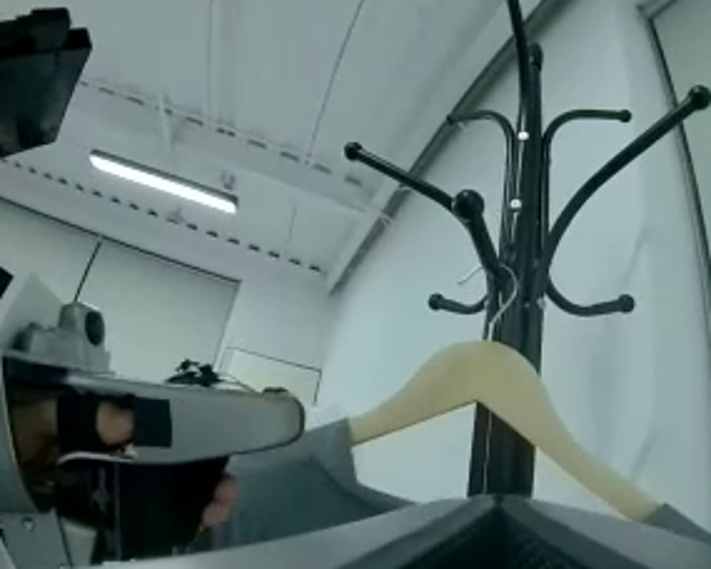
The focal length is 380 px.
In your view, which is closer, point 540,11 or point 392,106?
point 540,11

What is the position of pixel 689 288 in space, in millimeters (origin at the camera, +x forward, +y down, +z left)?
(465, -3, -552)

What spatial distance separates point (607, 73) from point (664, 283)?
0.606 meters

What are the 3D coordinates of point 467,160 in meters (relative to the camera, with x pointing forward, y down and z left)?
(1.544, -0.538, -0.449)

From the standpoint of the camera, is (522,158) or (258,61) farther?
(258,61)

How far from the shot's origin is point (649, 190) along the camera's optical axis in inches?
20.48

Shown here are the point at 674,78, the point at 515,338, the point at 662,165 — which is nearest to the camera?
the point at 515,338

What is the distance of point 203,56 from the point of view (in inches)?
83.06

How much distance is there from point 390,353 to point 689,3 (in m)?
1.811

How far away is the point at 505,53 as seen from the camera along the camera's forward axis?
1389mm

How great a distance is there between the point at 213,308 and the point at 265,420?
4522 millimetres

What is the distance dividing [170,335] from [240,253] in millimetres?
1150

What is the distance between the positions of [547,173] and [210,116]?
2.689m

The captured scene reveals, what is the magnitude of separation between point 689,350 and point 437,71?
1765mm

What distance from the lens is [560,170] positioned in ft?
2.650

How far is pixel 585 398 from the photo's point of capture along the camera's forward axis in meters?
0.520

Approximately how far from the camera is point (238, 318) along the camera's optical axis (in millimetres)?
4314

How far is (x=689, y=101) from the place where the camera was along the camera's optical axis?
0.714 feet

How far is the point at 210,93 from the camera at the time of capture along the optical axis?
2373 mm

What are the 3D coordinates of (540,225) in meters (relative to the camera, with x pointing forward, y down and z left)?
(0.340, -0.062, -0.177)

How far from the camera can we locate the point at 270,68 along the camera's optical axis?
207.5 centimetres

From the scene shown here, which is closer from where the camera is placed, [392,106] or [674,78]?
[674,78]

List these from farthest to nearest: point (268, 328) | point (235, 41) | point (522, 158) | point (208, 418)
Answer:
point (268, 328) → point (235, 41) → point (522, 158) → point (208, 418)
